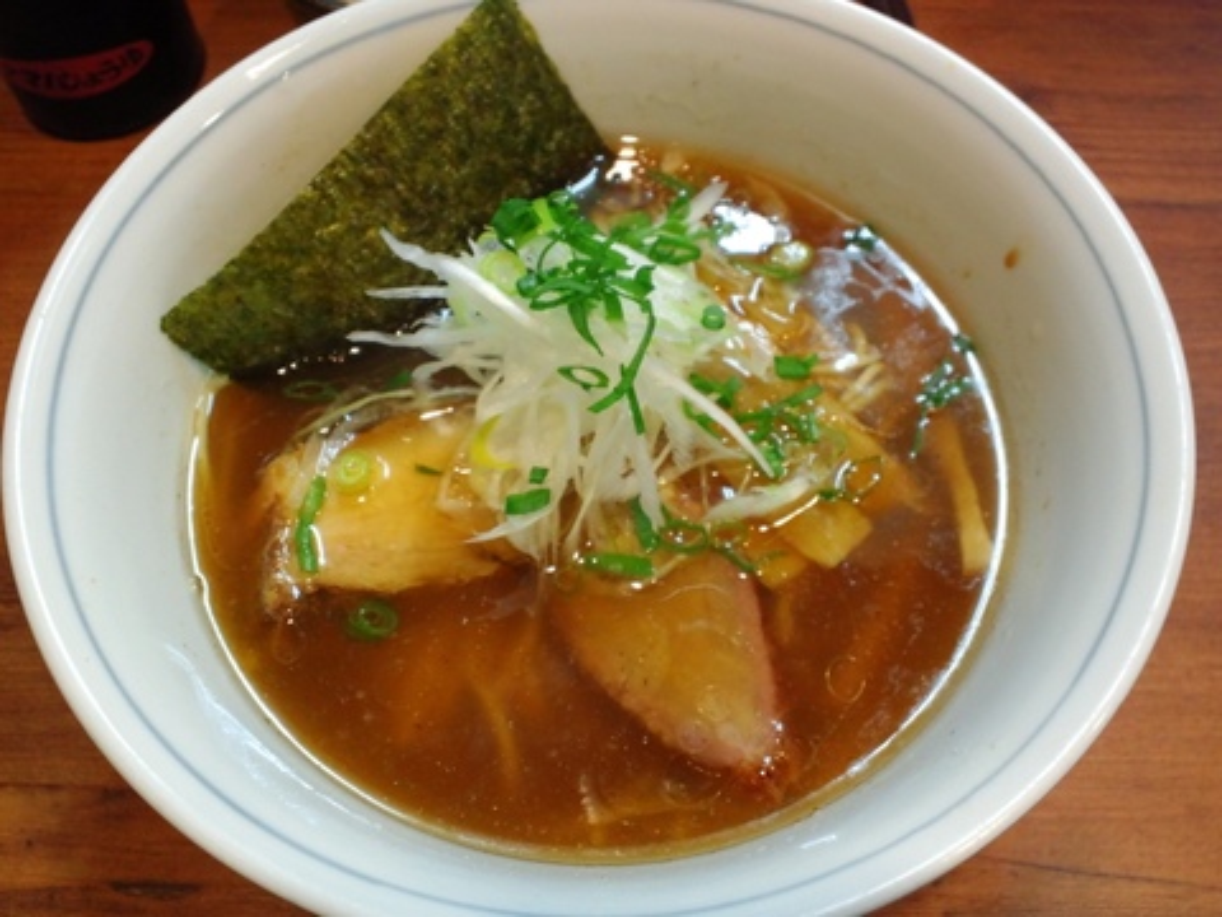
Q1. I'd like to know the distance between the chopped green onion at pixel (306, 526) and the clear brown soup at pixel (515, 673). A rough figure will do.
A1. Roughly 5 cm in a straight line.

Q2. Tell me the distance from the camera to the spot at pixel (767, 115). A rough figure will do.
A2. Looks like 37 cm.

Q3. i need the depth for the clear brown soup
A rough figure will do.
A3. About 34 cm.

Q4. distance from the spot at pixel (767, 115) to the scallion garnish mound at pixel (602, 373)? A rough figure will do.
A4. The distance is about 8 cm.

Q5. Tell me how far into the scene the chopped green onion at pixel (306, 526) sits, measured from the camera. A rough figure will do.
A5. Roughly 34 cm.

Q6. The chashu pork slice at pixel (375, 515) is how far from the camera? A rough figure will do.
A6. About 34 cm.

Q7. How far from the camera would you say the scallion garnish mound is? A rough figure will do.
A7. 33 cm.

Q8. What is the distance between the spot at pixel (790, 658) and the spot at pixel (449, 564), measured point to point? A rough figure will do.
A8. Roughly 6 cm in a straight line.

